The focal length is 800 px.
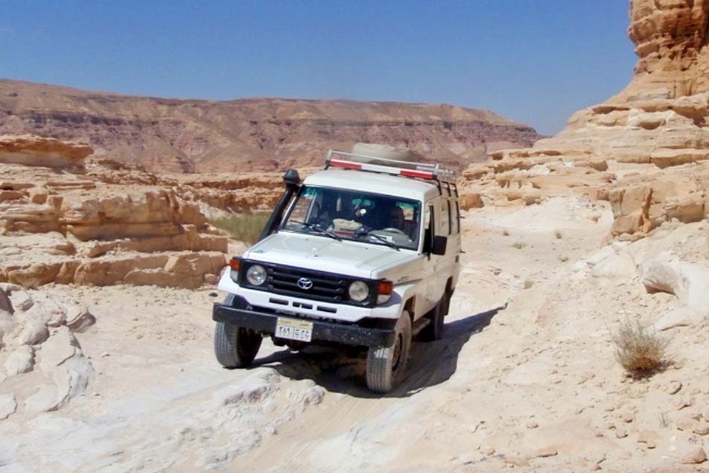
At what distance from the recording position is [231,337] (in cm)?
777

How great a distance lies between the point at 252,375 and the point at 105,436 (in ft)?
6.14

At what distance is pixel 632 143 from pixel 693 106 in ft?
11.0

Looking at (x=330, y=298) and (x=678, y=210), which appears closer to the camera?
(x=330, y=298)

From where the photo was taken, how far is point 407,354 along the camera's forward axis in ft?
25.6

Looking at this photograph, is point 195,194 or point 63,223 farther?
point 195,194

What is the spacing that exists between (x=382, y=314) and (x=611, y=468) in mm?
2716

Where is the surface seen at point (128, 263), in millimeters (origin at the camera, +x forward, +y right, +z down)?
(11368, -3179, 376)

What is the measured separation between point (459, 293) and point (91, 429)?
900 cm

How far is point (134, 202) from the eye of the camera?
40.8 ft

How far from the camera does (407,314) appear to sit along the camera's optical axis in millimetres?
7583

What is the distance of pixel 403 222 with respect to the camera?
8.26 metres

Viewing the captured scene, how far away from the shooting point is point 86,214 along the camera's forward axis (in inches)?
462

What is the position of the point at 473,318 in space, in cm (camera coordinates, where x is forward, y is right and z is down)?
(1129, 169, 115)

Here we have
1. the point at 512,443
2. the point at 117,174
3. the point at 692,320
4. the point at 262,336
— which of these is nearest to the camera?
the point at 512,443

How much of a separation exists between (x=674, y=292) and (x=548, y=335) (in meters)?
1.33

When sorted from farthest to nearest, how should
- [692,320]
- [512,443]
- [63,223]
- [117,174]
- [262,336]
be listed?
[117,174] → [63,223] → [262,336] → [692,320] → [512,443]

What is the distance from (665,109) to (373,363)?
30.0m

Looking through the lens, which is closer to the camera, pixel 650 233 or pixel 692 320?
pixel 692 320

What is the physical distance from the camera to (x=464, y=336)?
9799mm

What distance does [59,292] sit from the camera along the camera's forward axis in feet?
32.9

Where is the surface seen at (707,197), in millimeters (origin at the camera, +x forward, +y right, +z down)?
(9244, 4146, -454)

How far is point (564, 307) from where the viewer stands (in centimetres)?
898
